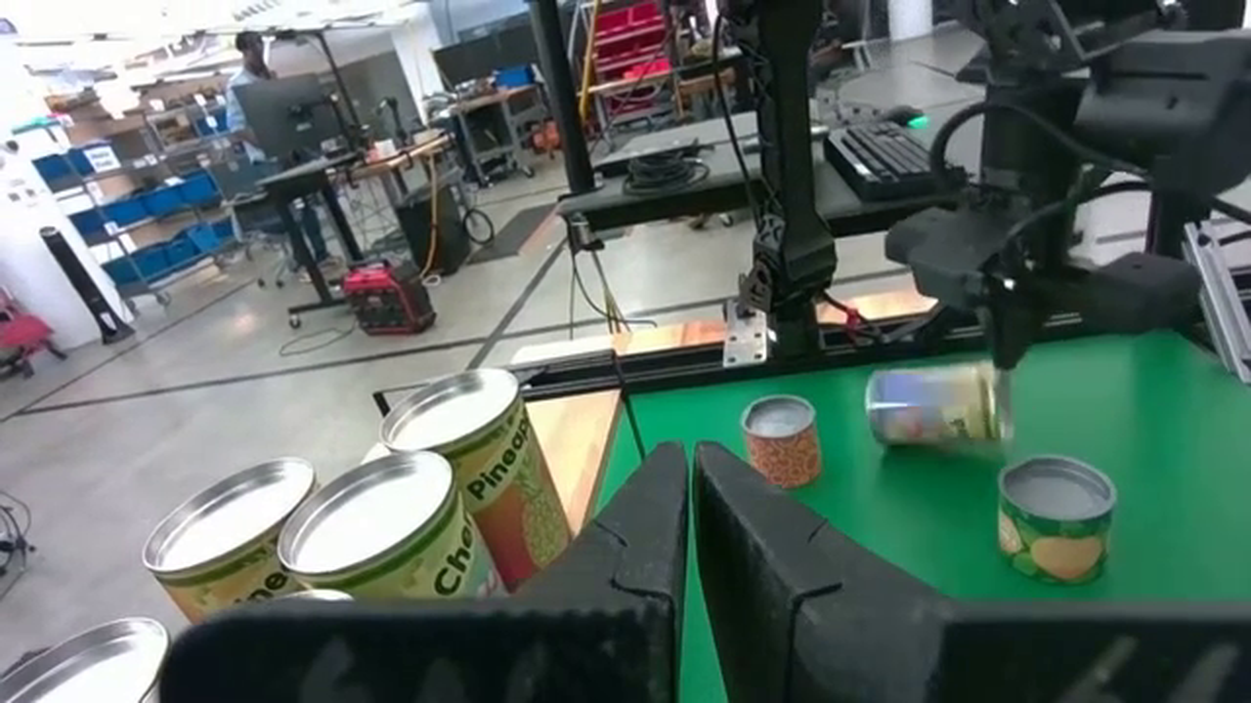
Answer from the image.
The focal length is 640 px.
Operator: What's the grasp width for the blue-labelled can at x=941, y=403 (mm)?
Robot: about 66 millimetres
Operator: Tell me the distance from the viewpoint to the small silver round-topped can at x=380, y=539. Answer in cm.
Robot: about 22 centimetres
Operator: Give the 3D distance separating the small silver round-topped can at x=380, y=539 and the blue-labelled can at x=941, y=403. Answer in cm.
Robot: about 45 centimetres
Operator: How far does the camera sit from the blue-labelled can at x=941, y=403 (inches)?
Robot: about 20 inches
